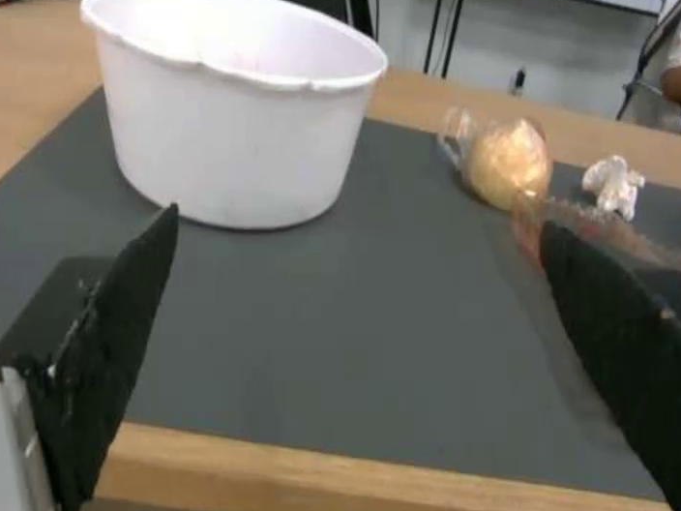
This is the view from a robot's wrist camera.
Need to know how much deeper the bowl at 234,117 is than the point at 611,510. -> Approx. 0.050 m.
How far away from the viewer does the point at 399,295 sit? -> Approx. 0.315 m.
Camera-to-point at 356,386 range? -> Approx. 0.252 m.
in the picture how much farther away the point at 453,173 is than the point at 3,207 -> Approx. 0.198 m.
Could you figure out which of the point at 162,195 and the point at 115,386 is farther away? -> The point at 162,195.
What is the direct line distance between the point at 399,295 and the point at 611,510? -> Approx. 0.143 m.
